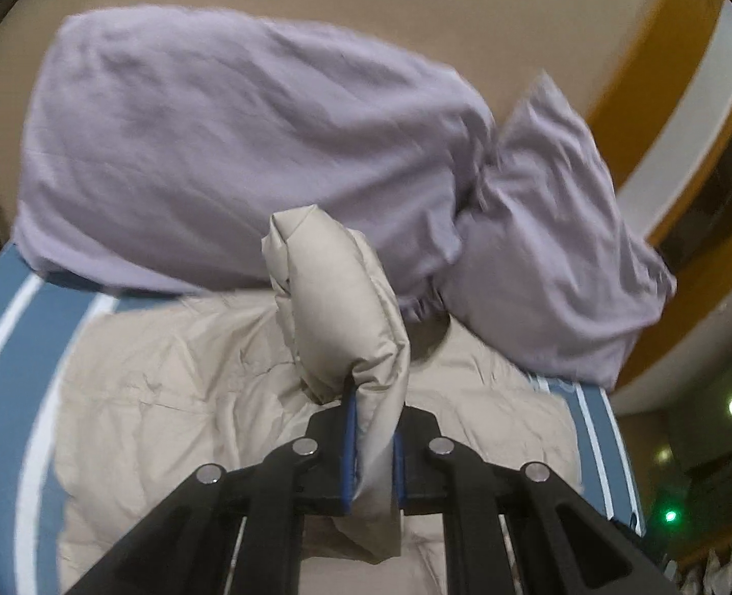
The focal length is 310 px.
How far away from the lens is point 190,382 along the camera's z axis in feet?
0.770

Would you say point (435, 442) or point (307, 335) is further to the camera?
point (307, 335)

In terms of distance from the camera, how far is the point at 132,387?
198 mm

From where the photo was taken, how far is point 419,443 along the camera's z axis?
80 millimetres

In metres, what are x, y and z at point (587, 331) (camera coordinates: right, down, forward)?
(0.350, 0.050, 0.404)

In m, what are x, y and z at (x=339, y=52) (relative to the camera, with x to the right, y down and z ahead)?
(-0.026, -0.226, 0.224)

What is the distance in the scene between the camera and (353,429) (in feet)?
0.280

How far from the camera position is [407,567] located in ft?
0.581

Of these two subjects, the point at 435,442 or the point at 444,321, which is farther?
the point at 444,321

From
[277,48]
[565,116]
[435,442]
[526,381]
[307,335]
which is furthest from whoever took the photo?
[526,381]

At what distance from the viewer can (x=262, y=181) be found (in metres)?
0.260

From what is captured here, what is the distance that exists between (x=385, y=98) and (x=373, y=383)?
26.7 cm

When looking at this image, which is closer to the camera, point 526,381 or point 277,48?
point 277,48

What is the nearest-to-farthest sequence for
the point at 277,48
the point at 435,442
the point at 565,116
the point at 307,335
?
1. the point at 435,442
2. the point at 307,335
3. the point at 277,48
4. the point at 565,116

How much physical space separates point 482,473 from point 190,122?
31.3 cm

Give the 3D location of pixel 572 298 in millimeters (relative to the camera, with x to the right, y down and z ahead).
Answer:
(286, -1, 369)

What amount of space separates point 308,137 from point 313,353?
0.221m

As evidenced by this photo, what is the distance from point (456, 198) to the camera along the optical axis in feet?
1.267

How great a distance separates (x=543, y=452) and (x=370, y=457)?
1.042 ft

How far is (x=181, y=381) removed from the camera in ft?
0.759

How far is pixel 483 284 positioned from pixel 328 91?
28.4cm

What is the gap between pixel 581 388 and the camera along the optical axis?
503mm

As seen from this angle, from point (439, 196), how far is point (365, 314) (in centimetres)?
28.6
